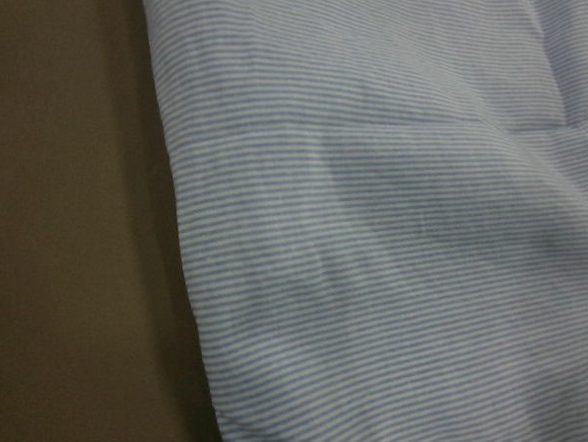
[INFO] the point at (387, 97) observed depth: 19 cm.
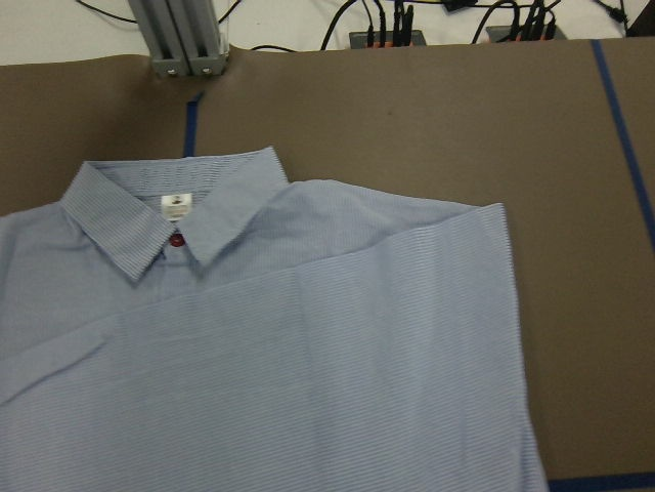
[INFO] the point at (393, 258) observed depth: 39 cm.
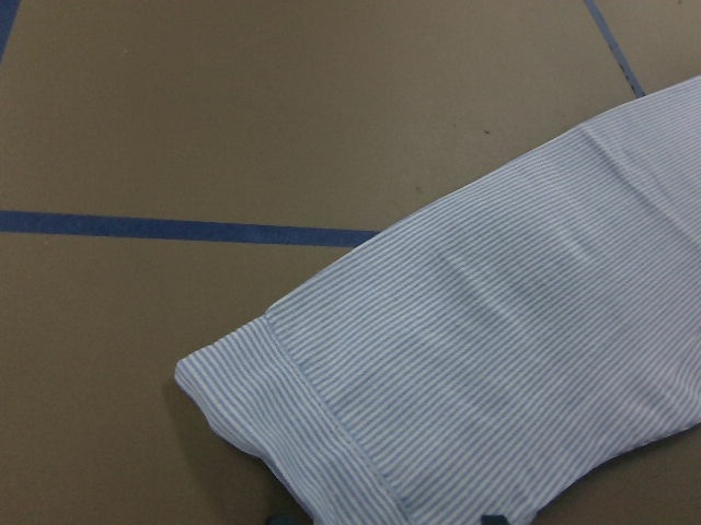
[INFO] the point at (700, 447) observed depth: 23 cm.
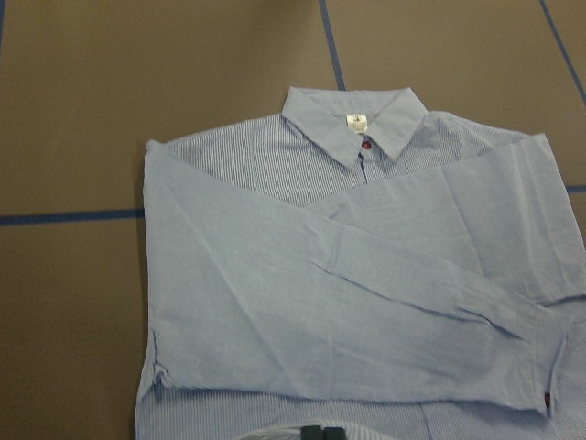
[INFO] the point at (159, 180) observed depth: 45 cm.
